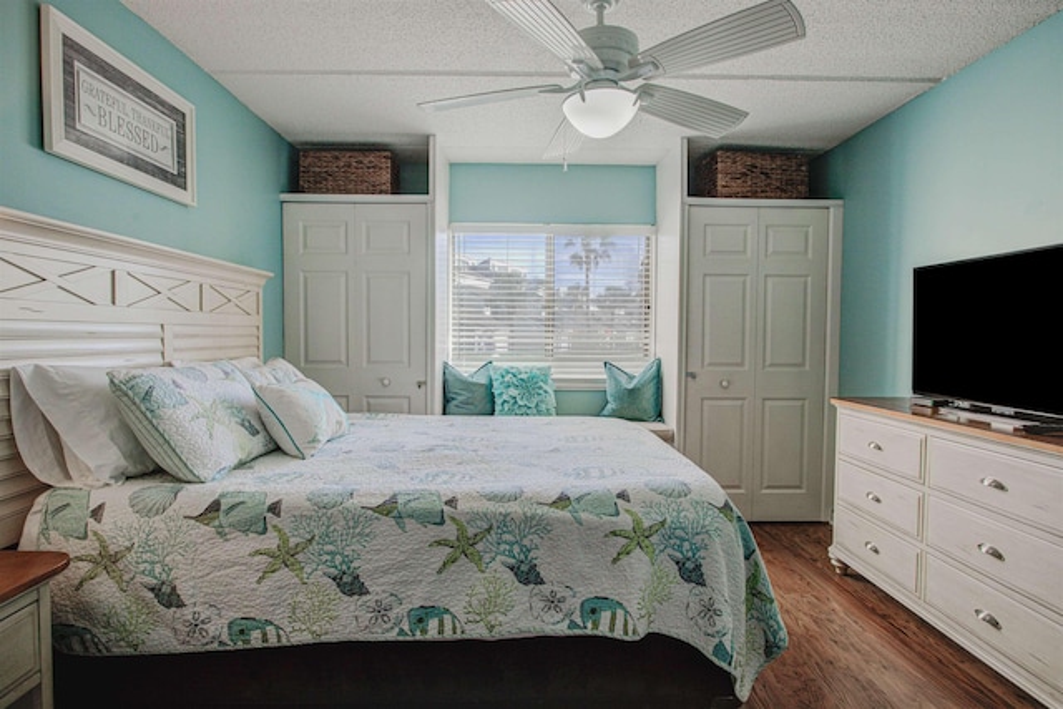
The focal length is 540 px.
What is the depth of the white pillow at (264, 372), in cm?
248.8
